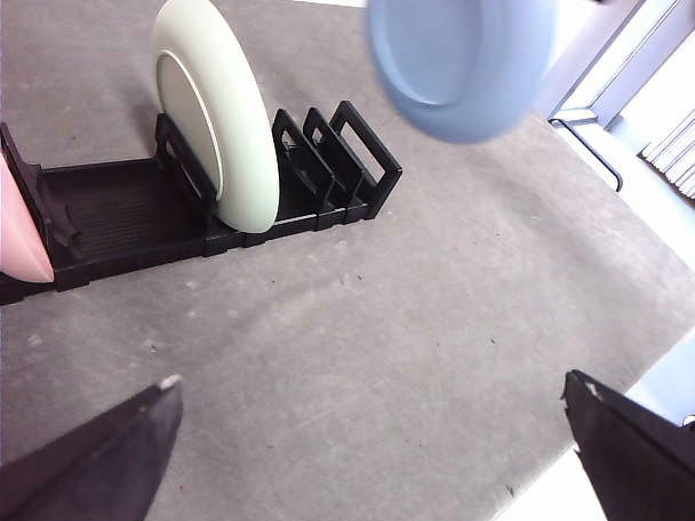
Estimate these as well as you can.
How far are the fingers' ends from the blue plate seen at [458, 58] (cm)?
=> 28.5 centimeters
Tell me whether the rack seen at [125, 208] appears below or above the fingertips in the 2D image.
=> above
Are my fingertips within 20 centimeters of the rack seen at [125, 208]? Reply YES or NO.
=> NO
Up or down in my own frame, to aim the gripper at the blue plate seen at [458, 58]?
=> up
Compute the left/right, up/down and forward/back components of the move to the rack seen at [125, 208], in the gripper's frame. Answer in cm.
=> 23.0 centimeters to the left / 4.8 centimeters down / 36.2 centimeters forward
